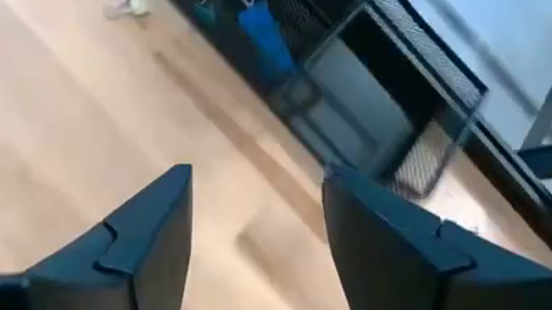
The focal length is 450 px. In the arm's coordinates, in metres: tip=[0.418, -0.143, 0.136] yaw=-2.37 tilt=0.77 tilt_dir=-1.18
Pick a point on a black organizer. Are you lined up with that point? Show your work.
Black organizer: pixel (374, 96)
Spot straight below the gripper: (150, 228)
Gap right in the picture: about 0.156 m
Gap up in the picture: about 0.095 m
Picture right, in the arm's axes = (cos(yaw), sin(yaw)) = (cos(-2.37), sin(-2.37)) = (-0.717, -0.697)
Picture up, in the arm's axes = (-sin(yaw), cos(yaw)) = (0.697, -0.717)
Move = gap right * picture right + gap up * picture up = 0.156 * (-0.717, -0.697) + 0.095 * (0.697, -0.717) = (-0.046, -0.177) m
Goal = tip + move = (0.418, -0.143) + (-0.046, -0.177) = (0.372, -0.320) m
Length of the move = sqrt((-0.046)^2 + (-0.177)^2) = 0.183 m
Lined up (within 0.02 m)? 0.183 >= 0.02, so no
